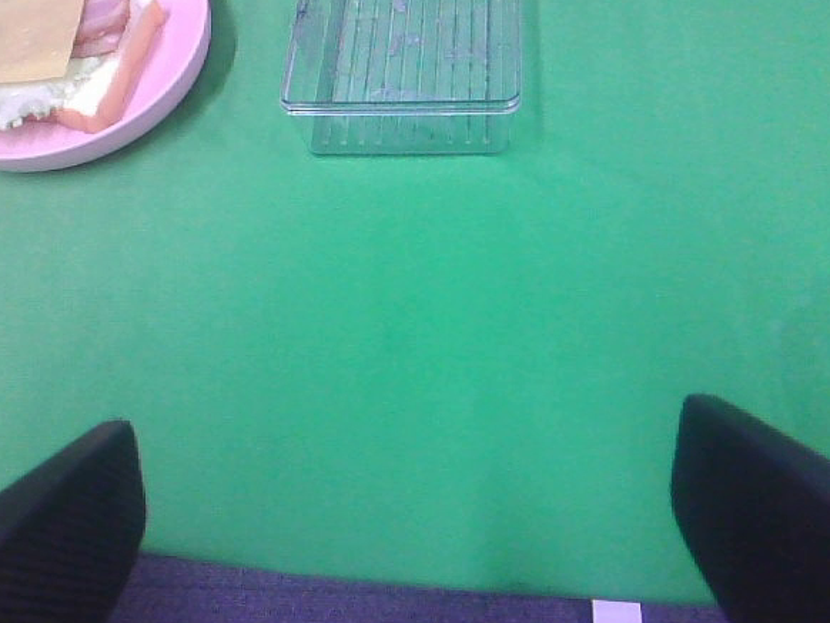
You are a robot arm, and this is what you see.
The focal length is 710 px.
to point at the bread slice how must the gripper move in left right and up down
Round it.
Answer: left by 17 cm and up by 1 cm
In which direction and by how much should the end effector translate sideways to align with the plate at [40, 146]? Round it.
Answer: left by 21 cm
